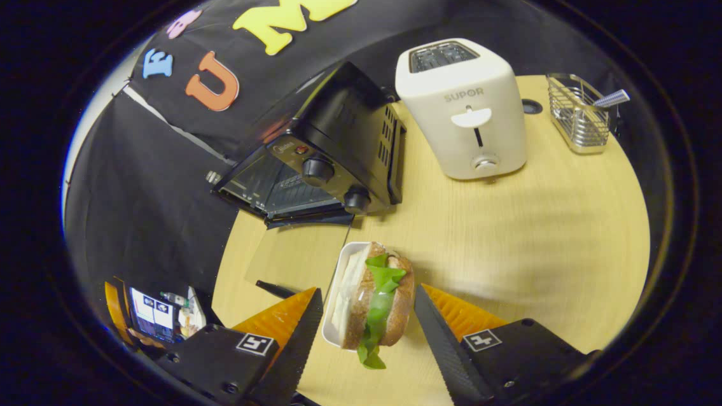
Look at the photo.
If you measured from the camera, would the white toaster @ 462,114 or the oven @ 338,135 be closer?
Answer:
The white toaster
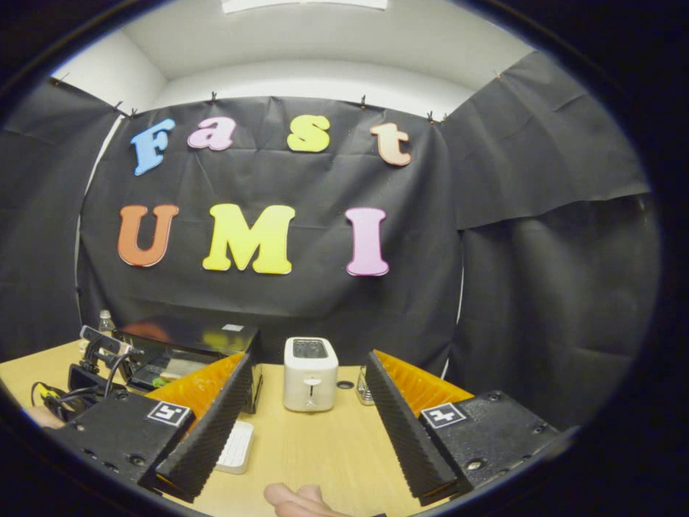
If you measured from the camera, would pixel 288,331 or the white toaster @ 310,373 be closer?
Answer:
The white toaster @ 310,373
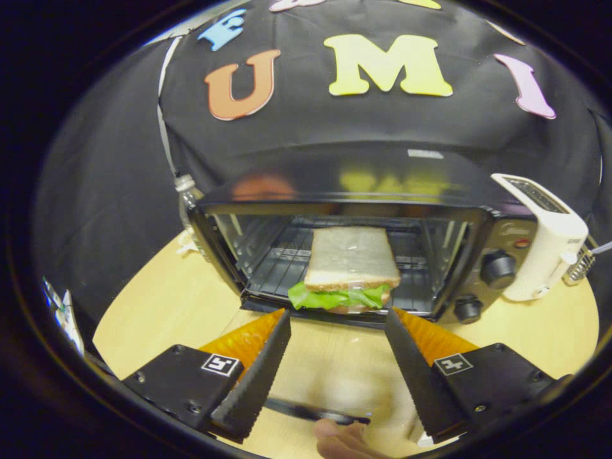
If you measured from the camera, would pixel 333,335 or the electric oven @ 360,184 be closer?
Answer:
The electric oven @ 360,184
